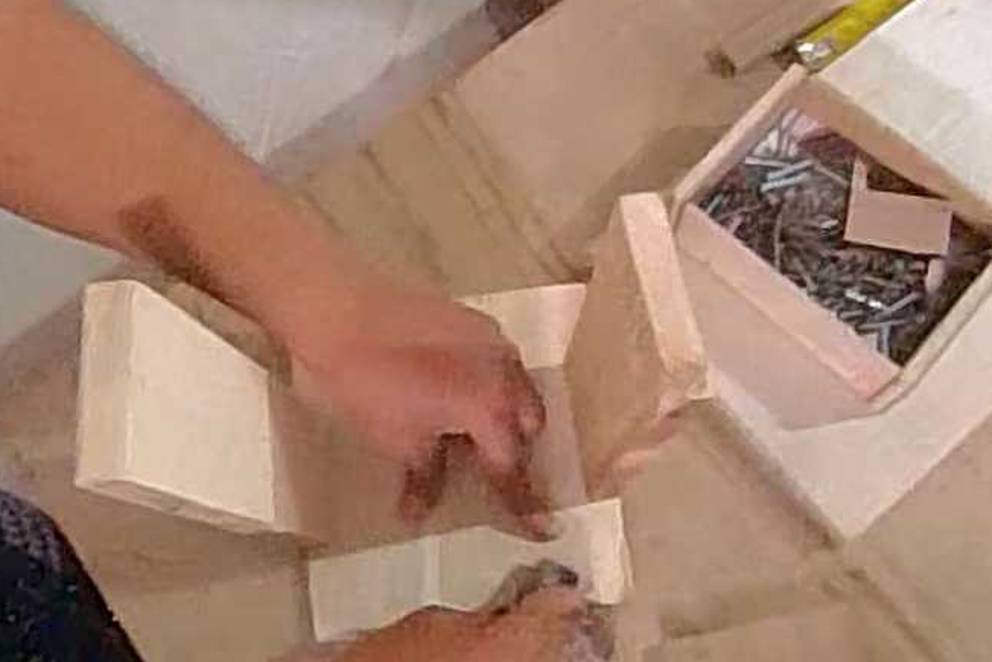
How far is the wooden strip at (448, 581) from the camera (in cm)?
53.3
